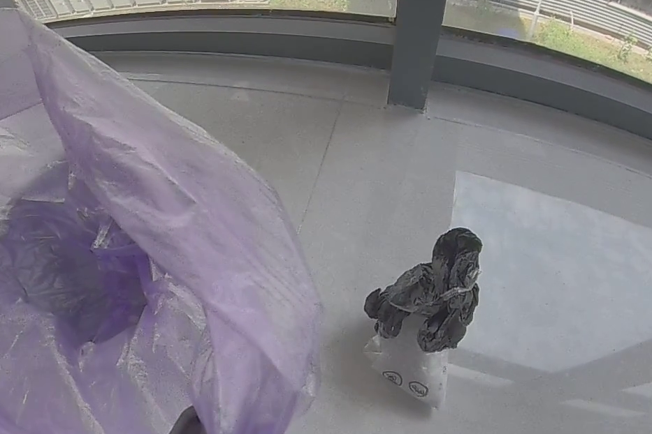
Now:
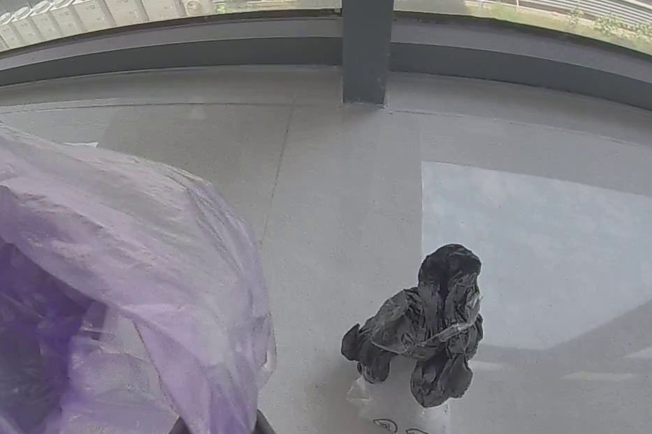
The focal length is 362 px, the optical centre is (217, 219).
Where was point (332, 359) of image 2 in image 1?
[354, 319]
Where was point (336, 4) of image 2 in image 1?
[389, 5]
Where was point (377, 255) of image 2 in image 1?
[401, 239]
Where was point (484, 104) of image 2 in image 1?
[513, 121]
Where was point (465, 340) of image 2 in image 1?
[462, 300]
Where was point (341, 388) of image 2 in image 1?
[359, 343]
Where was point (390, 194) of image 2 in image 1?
[419, 189]
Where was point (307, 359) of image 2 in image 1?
[333, 318]
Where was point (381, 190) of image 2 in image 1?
[411, 184]
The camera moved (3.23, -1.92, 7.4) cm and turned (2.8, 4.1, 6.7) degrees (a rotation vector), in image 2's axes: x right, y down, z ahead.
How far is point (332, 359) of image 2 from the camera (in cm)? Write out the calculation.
Same point in image 1: (354, 319)
Lens distortion: too large to triangulate
Estimated depth ≈ 35.1 cm
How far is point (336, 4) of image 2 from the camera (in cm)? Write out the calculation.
Same point in image 1: (389, 5)
Lens distortion: too large to triangulate
Estimated depth ≈ 54.1 cm
